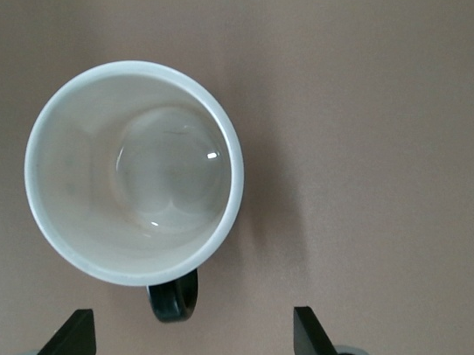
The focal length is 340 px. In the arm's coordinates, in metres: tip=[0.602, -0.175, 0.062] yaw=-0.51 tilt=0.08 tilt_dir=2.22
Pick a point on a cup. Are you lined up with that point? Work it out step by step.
Cup: pixel (134, 168)
Where the gripper would land: (199, 296)
Gap right in the picture ~ -0.049 m
Gap up in the picture ~ 0.069 m
Picture right, in the arm's axes = (cos(yaw), sin(yaw)) = (cos(-0.51), sin(-0.51)) = (0.873, -0.488)
Picture up, in the arm's axes = (-sin(yaw), cos(yaw)) = (0.488, 0.873)
Move = gap right * picture right + gap up * picture up = -0.049 * (0.873, -0.488) + 0.069 * (0.488, 0.873) = (-0.009, 0.084) m
Goal = tip + move = (0.602, -0.175) + (-0.009, 0.084) = (0.593, -0.091) m
Distance to move = sqrt((-0.009)**2 + 0.084**2) = 0.084 m
Lined up (within 0.02 m)? 0.084 >= 0.02, so no
